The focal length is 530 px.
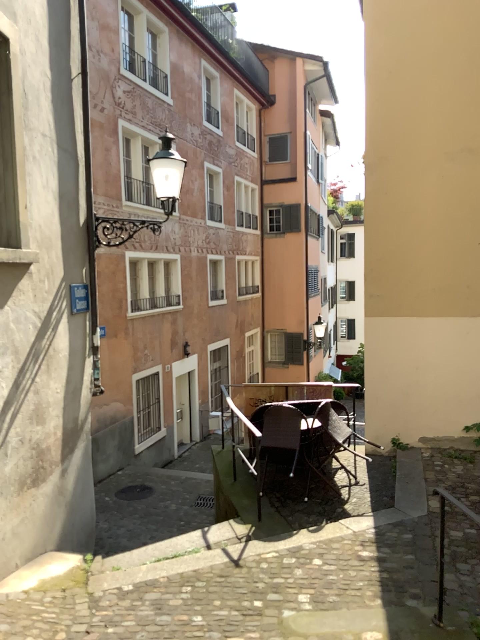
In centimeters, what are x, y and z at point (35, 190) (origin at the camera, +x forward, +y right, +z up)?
(451, -177, 110)

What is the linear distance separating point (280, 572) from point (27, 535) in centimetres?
216

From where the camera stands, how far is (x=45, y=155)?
4.76m

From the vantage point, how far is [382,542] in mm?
4445

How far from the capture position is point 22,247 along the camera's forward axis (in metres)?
4.30

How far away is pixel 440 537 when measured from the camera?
10.4ft

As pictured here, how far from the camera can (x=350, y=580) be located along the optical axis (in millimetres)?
3795

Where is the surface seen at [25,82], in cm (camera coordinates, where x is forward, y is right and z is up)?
(428, -176, 192)

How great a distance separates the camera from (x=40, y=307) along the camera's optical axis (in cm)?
468

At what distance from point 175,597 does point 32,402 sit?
2.04 metres

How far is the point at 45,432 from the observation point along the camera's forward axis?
4926 mm

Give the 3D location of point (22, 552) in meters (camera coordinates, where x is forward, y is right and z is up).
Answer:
(4.36, -1.81, -1.95)

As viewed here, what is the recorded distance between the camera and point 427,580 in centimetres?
373

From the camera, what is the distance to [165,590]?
3736 mm
